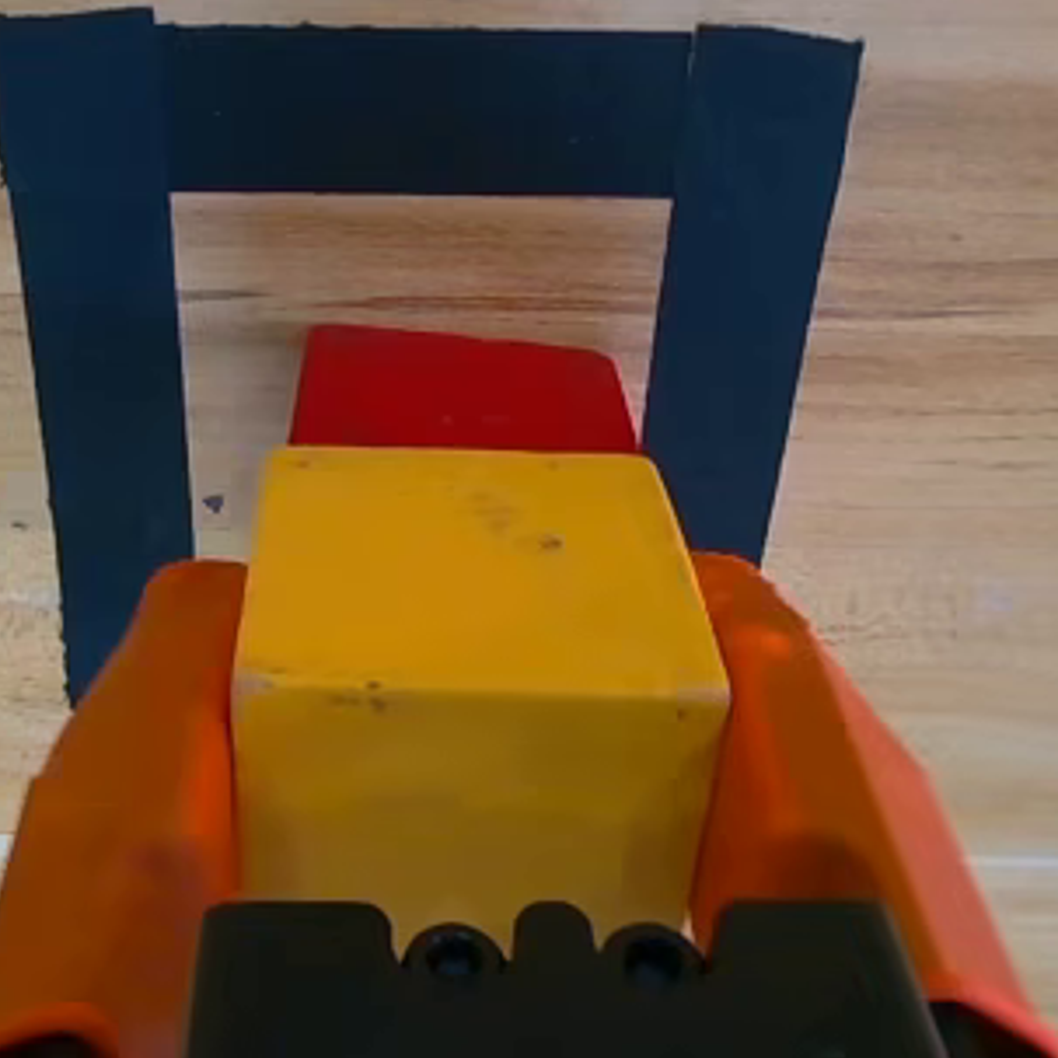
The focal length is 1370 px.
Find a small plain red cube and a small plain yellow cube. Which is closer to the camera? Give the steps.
Small plain red cube: pixel (466, 392), depth ≈ 16.9 cm
Small plain yellow cube: pixel (476, 651), depth ≈ 11.7 cm
Compare the depths: 11.7 < 16.9
Closer: small plain yellow cube
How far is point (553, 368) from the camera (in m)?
0.176
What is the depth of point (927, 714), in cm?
21.2
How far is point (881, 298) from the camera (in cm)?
17.5
